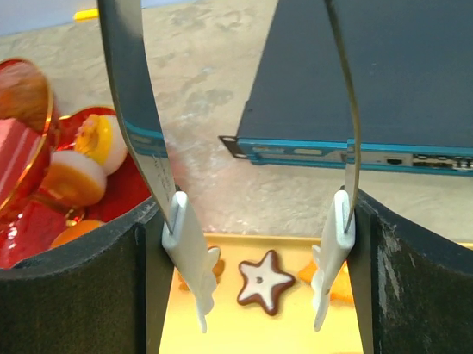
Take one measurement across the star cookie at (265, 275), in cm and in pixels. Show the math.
Real span ≈ 4.2 cm
Edges: (256, 302), (274, 251)
Span in pixels = √((274 − 256)² + (302 − 251)²) = 54 px
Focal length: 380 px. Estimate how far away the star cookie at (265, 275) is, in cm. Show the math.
Distance from the camera = focal length × real span ÷ span in pixels = 380 × 4.2 ÷ 54 = 29.6 cm
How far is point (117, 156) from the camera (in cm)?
39.1
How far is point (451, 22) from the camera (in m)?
0.327
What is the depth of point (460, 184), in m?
0.298
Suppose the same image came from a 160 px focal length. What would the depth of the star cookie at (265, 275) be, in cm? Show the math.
Distance from the camera = focal length × real span ÷ span in pixels = 160 × 4.2 ÷ 54 = 12.4 cm
